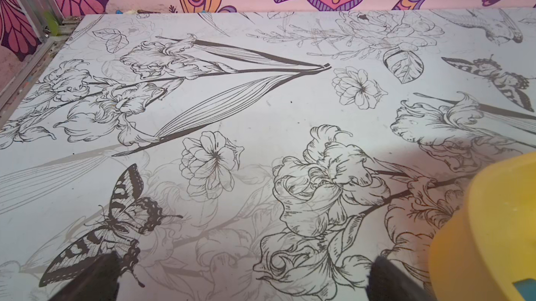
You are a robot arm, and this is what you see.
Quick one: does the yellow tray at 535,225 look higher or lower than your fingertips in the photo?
Higher
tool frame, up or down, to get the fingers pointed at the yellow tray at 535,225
Down
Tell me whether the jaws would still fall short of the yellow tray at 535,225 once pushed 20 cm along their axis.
No
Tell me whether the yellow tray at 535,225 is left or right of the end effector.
Right
